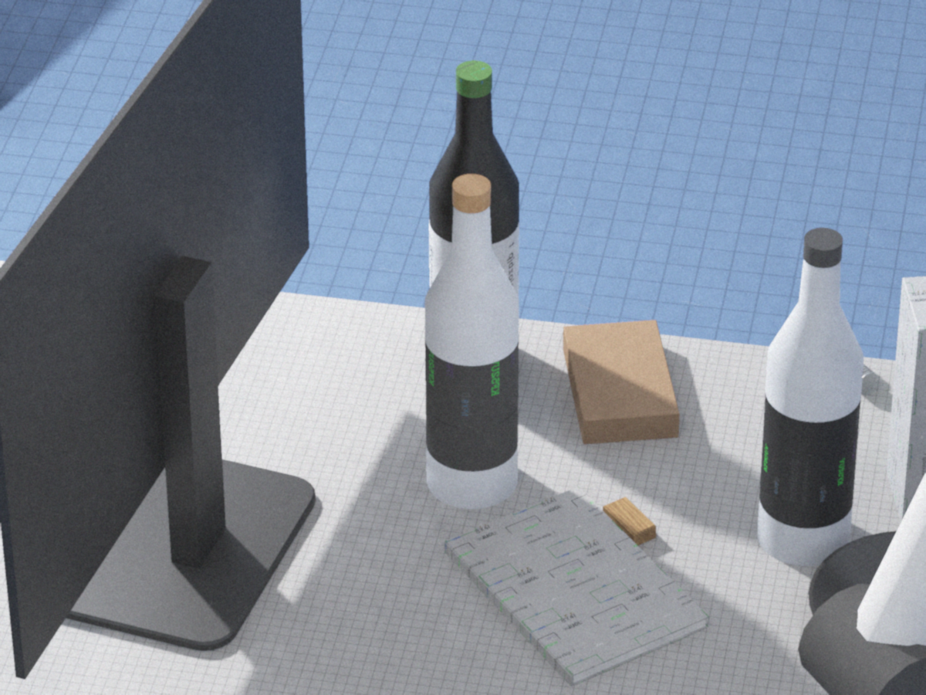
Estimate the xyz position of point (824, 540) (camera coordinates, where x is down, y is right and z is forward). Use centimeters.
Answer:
(15.6, 29.2, 313.8)

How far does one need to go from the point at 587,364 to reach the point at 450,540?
0.243 m

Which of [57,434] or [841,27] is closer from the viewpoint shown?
[57,434]

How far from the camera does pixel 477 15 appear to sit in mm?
5200

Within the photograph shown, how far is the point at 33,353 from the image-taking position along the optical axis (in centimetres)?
277.2

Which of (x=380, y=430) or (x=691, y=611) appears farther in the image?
(x=380, y=430)

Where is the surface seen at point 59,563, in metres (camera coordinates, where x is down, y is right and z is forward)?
(0.161, -0.302, 2.907)

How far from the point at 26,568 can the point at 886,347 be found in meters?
1.967

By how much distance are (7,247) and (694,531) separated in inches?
70.55

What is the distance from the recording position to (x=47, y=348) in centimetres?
279.6

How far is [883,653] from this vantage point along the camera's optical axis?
9.143 ft

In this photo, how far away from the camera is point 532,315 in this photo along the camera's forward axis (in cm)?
467.7

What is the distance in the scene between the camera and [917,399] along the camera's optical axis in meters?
3.110

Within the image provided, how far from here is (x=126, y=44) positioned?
514.7 centimetres

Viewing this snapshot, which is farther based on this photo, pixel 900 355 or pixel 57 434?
pixel 900 355

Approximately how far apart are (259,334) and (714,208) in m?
1.543

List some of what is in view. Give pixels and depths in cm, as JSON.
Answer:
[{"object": "box", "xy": [620, 382], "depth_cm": 329.9}, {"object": "book", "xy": [576, 585], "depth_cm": 311.6}]

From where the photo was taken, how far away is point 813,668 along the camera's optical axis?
2.836m
